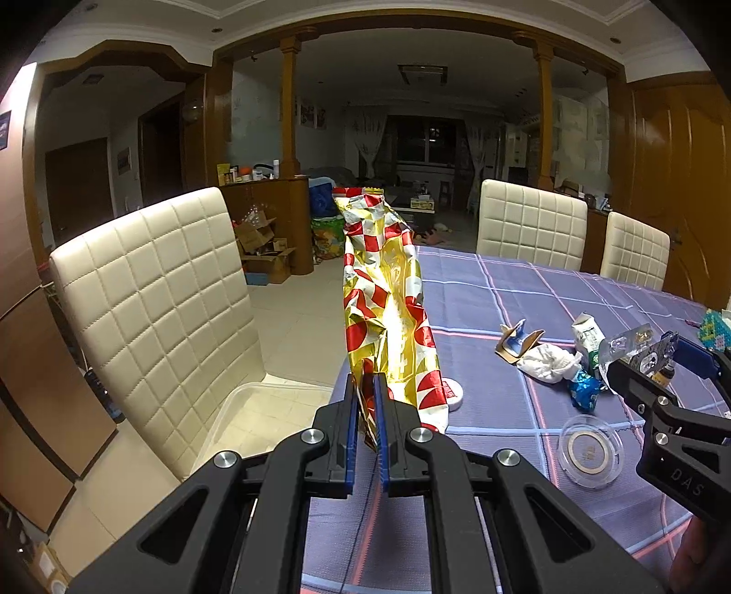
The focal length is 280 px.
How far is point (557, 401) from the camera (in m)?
0.260
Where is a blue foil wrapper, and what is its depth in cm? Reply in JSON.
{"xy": [585, 388], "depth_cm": 23.7}
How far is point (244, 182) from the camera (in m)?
2.161
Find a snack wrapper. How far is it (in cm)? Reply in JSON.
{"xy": [389, 339], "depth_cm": 14.8}
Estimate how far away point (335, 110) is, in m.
4.379
